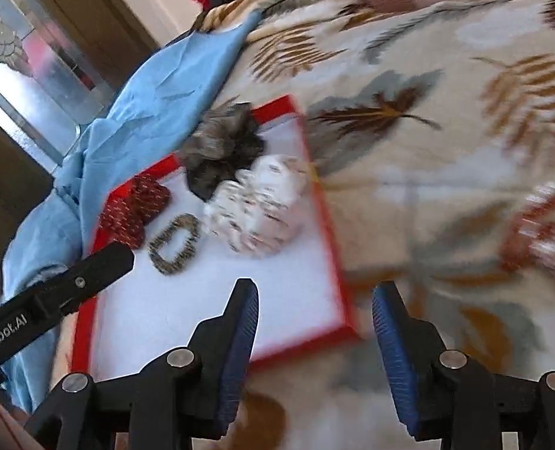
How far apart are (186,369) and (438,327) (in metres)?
0.157

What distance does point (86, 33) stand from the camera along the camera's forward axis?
3.094ft

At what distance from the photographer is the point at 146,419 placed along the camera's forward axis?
0.206 ft

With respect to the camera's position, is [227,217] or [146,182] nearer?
[227,217]

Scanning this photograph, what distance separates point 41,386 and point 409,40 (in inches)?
23.32

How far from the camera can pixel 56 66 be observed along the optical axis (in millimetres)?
905

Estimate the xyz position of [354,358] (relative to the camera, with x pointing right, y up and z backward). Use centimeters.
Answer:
(4.4, -8.0, -20.0)

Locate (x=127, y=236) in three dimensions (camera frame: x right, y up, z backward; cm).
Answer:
(-15.6, -1.4, -35.4)

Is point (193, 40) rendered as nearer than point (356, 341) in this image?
No

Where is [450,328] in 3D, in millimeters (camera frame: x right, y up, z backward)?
(95, -60, -182)

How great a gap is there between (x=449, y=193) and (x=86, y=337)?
34.8cm

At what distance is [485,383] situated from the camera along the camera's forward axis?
66 millimetres

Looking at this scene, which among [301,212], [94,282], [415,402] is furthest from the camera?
[301,212]

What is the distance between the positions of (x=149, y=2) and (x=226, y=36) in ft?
2.463

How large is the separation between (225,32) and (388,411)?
69.7cm

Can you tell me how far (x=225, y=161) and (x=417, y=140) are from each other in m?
0.166

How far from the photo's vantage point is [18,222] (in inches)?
34.39

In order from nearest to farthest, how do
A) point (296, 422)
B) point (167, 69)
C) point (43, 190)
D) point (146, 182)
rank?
point (296, 422) < point (146, 182) < point (167, 69) < point (43, 190)

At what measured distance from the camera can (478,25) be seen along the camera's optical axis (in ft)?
1.039

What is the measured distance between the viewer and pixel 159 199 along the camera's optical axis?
376mm

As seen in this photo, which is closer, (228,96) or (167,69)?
(228,96)

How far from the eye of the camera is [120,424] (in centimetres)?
7.2

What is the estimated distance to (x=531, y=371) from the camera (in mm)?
142
